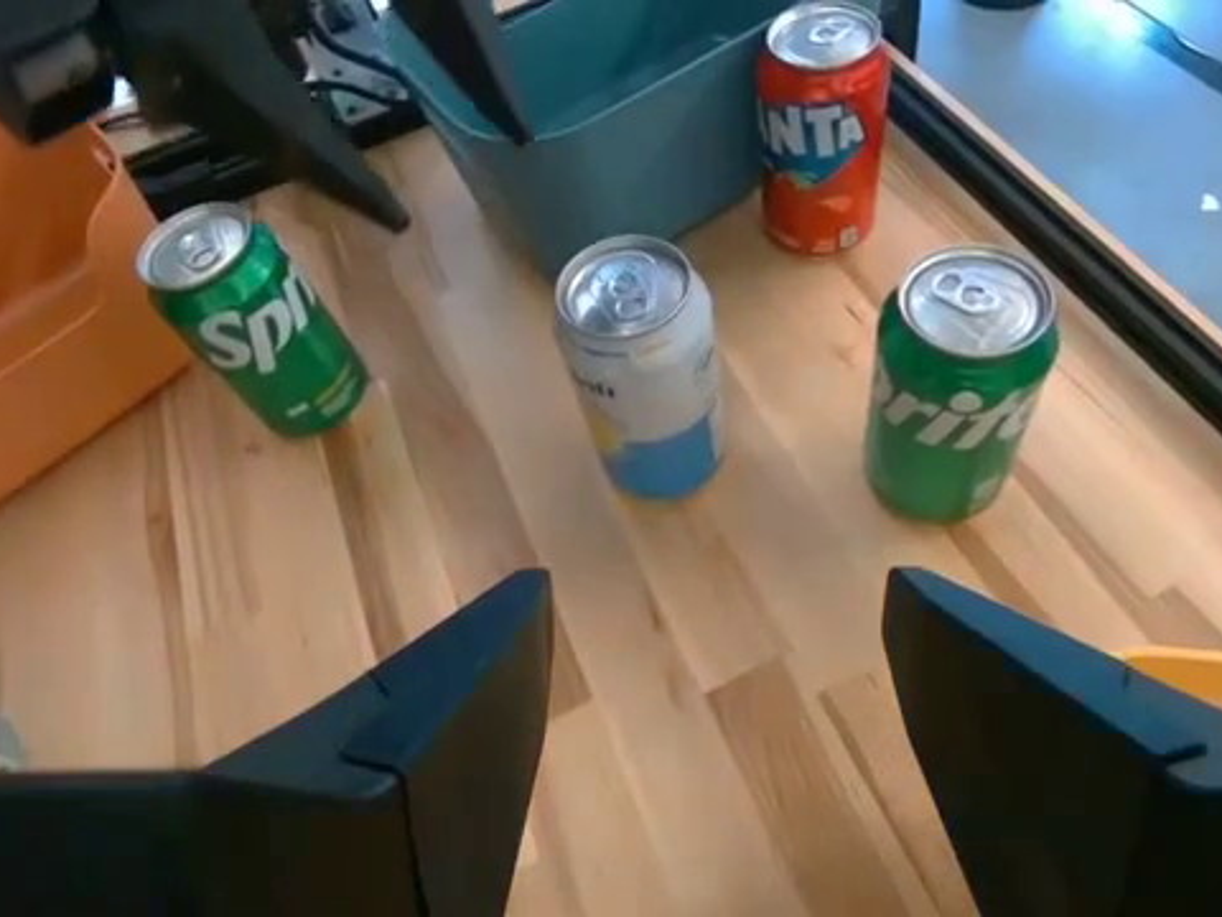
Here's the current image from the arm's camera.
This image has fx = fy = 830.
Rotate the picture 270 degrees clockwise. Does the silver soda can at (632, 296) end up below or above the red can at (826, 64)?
below
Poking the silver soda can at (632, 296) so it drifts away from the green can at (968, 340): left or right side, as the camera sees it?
right
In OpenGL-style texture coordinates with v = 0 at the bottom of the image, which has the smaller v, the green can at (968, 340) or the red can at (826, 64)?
the green can
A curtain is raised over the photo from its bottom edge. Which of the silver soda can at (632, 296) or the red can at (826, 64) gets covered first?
the silver soda can
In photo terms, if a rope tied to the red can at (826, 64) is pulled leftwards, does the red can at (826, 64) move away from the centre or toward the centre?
toward the centre
